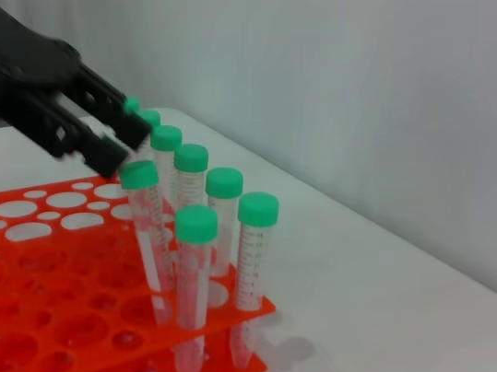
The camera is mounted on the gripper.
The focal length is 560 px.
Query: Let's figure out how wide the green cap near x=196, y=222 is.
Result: 2.1 cm
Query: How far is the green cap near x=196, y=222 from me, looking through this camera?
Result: 28.4 cm
